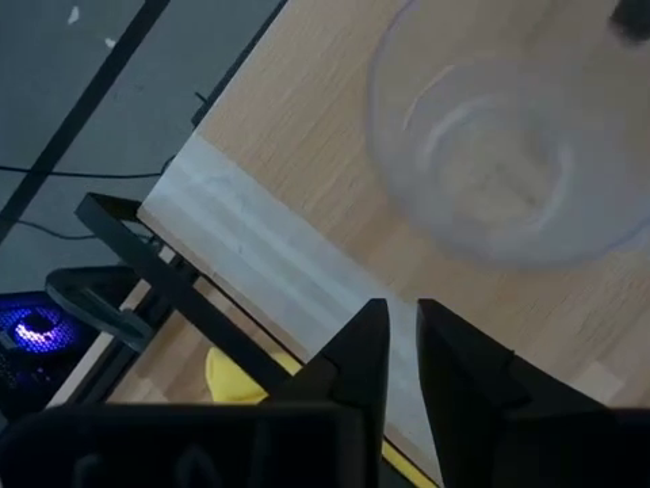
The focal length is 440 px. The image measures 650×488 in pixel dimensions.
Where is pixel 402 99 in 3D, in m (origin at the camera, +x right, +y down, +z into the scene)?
(0.033, -0.061, 0.185)

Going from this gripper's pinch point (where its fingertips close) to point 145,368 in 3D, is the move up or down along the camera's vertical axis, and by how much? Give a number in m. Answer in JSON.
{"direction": "down", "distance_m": 0.088}

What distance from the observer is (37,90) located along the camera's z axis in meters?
1.545

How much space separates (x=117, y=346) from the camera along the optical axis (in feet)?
1.263

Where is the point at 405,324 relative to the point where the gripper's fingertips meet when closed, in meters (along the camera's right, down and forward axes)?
(0.012, 0.013, 0.071)

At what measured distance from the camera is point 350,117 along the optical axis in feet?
0.628

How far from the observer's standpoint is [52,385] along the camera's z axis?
77.1 centimetres

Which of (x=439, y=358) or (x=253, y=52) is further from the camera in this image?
(x=253, y=52)

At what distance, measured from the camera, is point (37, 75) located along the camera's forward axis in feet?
5.077

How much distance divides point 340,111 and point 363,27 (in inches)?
1.50

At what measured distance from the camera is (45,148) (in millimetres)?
1533

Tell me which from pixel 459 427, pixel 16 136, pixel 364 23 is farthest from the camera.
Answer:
pixel 16 136

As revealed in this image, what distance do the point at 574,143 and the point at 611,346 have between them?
194mm

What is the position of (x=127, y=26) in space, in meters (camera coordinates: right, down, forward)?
(-0.615, -0.684, 1.445)

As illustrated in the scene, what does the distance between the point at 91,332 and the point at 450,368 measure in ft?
3.281

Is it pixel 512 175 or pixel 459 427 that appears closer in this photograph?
pixel 459 427

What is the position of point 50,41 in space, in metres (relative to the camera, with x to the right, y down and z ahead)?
(-0.896, -0.666, 1.534)

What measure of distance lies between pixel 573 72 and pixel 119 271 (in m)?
0.405

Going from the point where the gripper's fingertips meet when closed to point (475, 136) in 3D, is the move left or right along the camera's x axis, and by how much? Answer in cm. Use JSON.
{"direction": "right", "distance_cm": 4.1}

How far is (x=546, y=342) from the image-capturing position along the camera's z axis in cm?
29.8

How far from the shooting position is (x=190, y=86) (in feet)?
4.490

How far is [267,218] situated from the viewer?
0.200 metres

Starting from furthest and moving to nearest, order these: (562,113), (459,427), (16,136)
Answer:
(16,136) → (562,113) → (459,427)

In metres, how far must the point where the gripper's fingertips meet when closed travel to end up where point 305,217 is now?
0.097

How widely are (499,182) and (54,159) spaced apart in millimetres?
1665

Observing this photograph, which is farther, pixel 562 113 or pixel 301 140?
pixel 301 140

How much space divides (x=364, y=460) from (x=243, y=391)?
299 mm
